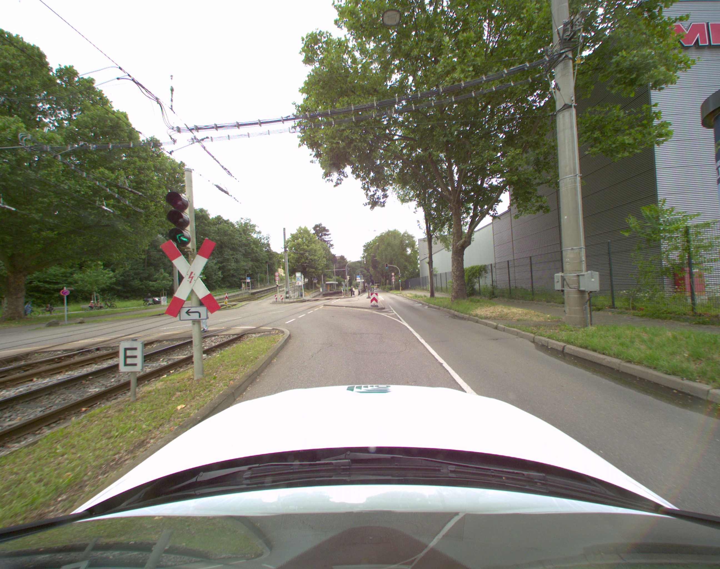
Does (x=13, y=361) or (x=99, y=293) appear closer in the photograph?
(x=13, y=361)

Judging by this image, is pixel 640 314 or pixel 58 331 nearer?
pixel 640 314

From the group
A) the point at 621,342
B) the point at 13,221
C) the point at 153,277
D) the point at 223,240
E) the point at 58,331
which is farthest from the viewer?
the point at 223,240

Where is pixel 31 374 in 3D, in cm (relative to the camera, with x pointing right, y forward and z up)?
(-754, 609, -205)

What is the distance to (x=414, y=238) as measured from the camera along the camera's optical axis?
73278 mm

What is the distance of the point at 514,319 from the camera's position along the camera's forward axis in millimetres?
10099

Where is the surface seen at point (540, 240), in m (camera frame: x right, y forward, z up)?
(12.24, 18.83, 2.94)

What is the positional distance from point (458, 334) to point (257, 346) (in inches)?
230

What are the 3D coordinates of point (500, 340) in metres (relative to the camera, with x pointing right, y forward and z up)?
(3.84, 7.62, -1.60)

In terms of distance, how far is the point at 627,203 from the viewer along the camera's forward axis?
1228 centimetres

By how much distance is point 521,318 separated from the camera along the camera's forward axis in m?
10.0

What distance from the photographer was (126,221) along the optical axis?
24.2m

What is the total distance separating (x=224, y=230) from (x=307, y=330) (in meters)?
63.8

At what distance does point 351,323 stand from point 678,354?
904cm

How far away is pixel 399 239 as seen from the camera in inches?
2768

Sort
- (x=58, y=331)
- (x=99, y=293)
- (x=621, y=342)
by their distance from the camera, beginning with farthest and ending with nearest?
(x=99, y=293) > (x=58, y=331) > (x=621, y=342)

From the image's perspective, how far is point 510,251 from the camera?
22833mm

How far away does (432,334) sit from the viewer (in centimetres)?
866

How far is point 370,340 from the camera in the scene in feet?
25.8

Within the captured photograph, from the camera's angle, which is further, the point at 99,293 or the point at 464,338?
the point at 99,293

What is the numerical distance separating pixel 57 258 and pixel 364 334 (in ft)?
105

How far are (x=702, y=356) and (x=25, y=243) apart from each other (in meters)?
34.6

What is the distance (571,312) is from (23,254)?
3741 centimetres
